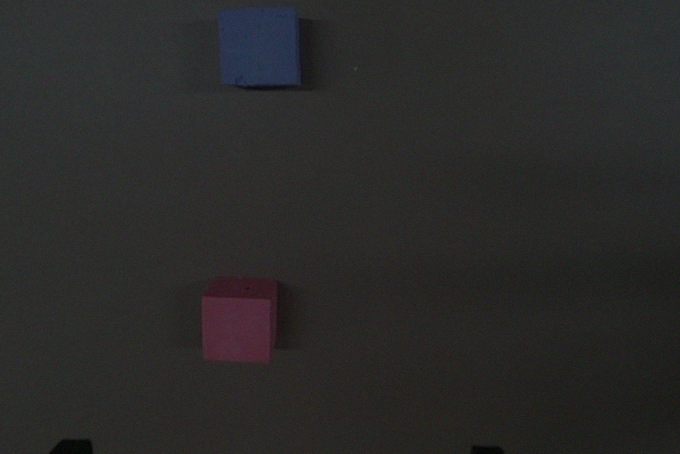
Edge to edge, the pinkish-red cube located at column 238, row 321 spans 7 centimetres.
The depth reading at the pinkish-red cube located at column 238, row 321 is 55 centimetres.
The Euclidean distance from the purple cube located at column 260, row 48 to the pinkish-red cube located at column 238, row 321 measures 23 centimetres.
